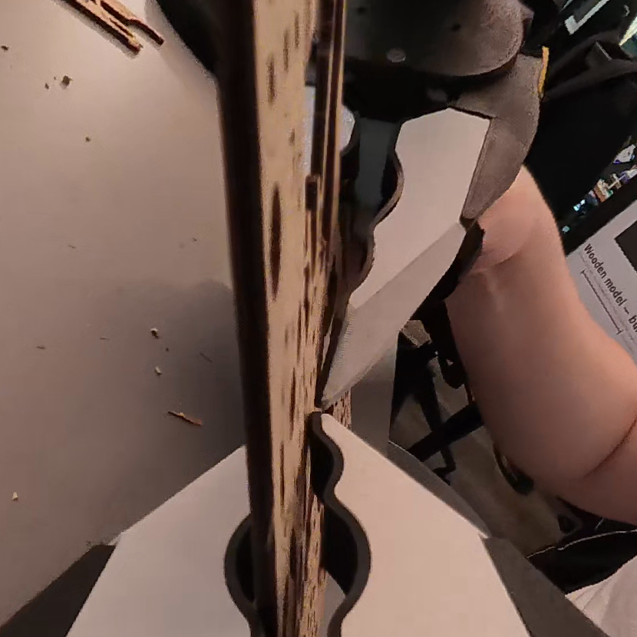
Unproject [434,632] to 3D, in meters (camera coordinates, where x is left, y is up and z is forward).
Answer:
(-0.015, -0.040, 0.072)

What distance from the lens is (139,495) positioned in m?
0.167

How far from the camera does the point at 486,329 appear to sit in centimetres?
34.7

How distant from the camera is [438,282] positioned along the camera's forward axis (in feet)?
0.666

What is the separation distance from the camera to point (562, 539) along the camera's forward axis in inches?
89.03

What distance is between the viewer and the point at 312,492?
0.396ft

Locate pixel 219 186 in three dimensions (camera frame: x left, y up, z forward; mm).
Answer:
(47, 58, 321)

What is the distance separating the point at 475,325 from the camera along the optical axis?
34.9 centimetres

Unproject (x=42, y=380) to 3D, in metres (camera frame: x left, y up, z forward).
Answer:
(0.076, -0.018, 0.170)

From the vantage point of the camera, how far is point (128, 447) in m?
0.176

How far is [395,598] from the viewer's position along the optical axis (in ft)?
0.257

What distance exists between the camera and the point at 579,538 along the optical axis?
2230 mm
